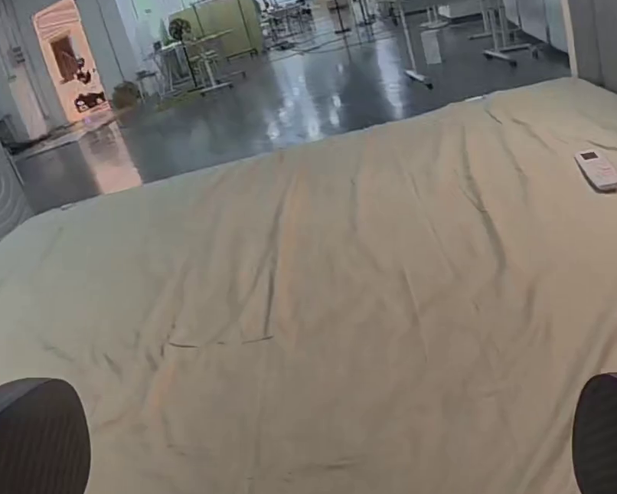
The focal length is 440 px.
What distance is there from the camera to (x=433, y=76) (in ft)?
10.866

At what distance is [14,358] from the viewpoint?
697mm

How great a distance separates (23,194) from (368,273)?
2988 millimetres

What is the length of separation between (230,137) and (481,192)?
3.063 metres

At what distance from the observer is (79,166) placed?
14.426 ft

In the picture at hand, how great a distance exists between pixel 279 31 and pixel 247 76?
132.8cm

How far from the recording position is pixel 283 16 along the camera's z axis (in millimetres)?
6321

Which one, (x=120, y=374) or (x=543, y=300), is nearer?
(x=543, y=300)

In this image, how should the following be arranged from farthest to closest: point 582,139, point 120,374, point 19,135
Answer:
point 19,135 → point 582,139 → point 120,374

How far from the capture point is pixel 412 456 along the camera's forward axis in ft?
1.290

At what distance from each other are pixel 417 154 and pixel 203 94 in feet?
17.360

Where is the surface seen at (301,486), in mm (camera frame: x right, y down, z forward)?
(-10, 240, 397)

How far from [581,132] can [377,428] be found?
2.490 feet

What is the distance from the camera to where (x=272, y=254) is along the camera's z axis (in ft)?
2.538

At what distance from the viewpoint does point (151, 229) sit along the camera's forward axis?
1.013m

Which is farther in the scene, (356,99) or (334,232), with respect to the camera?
(356,99)

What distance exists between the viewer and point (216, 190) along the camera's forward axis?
111.0 cm

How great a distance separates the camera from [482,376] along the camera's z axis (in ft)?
1.451

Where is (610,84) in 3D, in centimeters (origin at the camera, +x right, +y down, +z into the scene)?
(78.8, -39.4, 89.2)

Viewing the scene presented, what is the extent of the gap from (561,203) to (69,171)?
4.900 meters

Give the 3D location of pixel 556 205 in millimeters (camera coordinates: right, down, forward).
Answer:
(403, -56, 633)

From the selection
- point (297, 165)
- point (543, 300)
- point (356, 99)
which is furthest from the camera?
point (356, 99)

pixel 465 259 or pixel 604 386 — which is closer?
pixel 604 386
